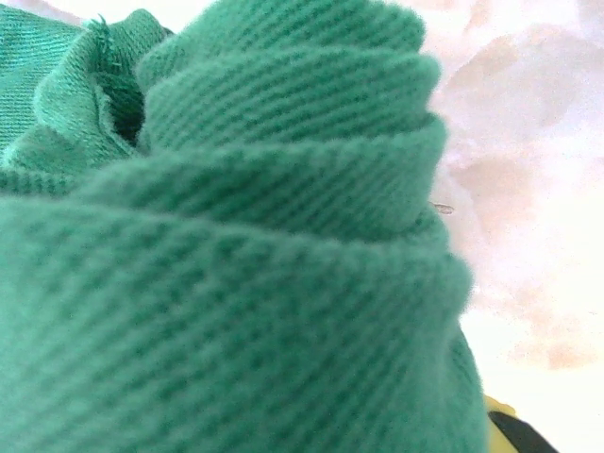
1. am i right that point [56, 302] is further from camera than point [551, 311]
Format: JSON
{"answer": false}
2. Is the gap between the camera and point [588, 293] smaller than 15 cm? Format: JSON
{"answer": true}
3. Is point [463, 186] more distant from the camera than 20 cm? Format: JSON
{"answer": false}
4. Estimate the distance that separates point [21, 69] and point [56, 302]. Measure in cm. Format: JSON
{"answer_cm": 11.9}
